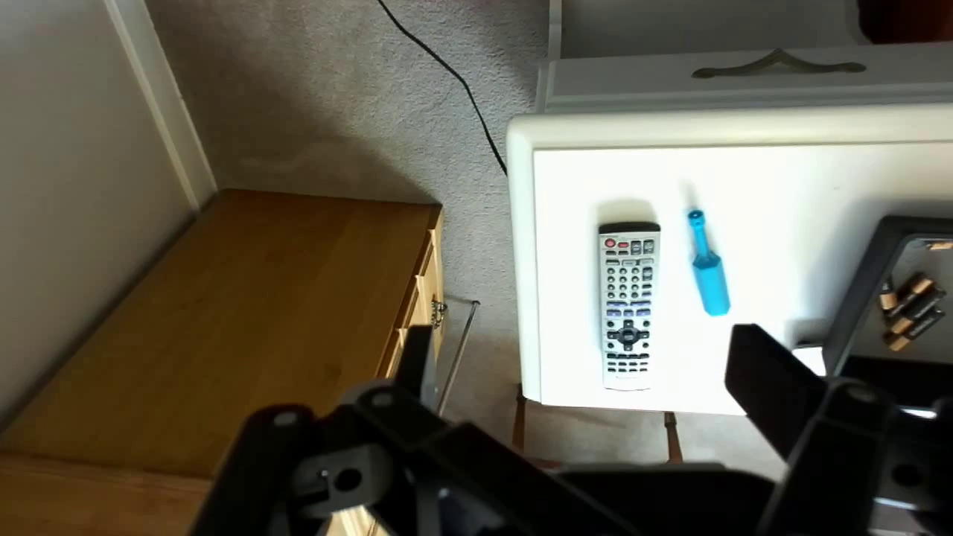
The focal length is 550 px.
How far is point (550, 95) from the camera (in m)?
0.465
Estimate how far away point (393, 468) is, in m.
0.108
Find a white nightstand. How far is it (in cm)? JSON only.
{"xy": [782, 179], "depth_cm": 41.5}
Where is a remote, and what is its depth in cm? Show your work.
Location: (629, 313)
Edge pixels: (600, 307), (651, 307)
Size in pixels = 651 − 600 = 51 px
True size ≈ 4.5 cm
Depth = focal length × true size ÷ size in pixels = 550 × 4.5 ÷ 51 = 48.5 cm
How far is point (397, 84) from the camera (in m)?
1.124
